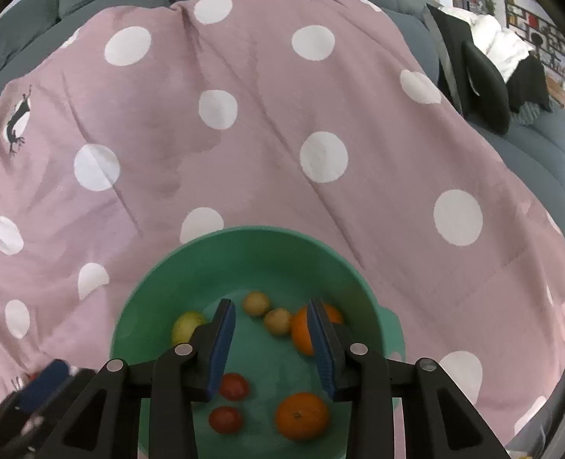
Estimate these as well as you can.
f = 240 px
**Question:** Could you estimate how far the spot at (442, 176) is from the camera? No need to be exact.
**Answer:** 24 cm

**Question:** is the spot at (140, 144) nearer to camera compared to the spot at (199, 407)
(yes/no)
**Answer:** No

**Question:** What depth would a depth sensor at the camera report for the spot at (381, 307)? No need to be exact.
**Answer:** 14 cm

